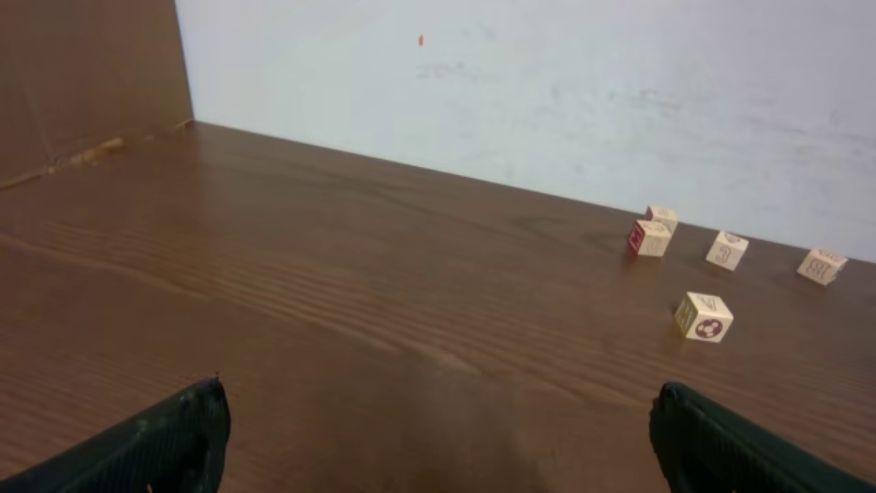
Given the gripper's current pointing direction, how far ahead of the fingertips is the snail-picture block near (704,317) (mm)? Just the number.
238
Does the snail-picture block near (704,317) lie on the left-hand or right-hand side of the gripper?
right
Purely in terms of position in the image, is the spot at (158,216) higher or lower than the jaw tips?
higher
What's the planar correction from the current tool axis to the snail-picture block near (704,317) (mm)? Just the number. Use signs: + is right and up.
[222, -144]
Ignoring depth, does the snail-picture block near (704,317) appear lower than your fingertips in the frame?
no
